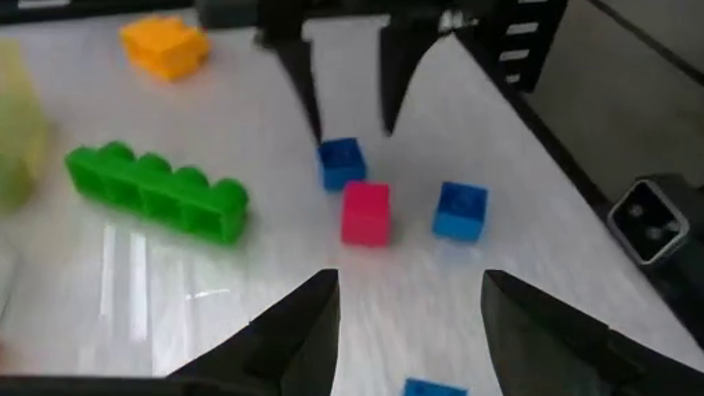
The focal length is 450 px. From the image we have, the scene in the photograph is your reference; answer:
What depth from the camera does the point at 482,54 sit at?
18.37 inches

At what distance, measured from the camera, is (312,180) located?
0.343 metres

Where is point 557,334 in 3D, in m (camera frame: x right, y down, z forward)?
(0.033, 0.022, 0.070)

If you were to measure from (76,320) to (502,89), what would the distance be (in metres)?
0.389

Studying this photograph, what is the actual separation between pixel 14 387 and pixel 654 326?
319 mm

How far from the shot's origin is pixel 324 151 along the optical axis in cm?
33.3

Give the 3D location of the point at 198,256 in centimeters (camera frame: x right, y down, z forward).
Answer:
(-10.1, 3.9, 29.5)

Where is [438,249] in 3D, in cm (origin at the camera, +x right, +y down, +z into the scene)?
(5.8, 3.5, 30.1)

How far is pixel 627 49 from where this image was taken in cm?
207.6

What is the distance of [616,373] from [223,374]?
0.052m

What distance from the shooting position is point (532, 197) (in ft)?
1.093

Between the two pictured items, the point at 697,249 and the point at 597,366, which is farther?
the point at 697,249

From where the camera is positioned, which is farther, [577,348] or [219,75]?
[219,75]

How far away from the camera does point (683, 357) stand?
0.253m

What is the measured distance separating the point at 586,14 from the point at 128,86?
249.1 centimetres

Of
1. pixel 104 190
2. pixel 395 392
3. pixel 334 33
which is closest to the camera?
pixel 395 392

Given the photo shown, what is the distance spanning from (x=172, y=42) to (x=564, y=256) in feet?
1.236

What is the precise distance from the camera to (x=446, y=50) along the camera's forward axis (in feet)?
1.545

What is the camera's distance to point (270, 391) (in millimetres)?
56

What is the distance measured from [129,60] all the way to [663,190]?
46.5cm

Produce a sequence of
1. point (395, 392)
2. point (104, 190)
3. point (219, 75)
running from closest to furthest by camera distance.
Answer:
1. point (395, 392)
2. point (104, 190)
3. point (219, 75)

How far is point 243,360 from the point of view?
6.2cm

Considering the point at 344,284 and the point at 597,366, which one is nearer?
the point at 597,366
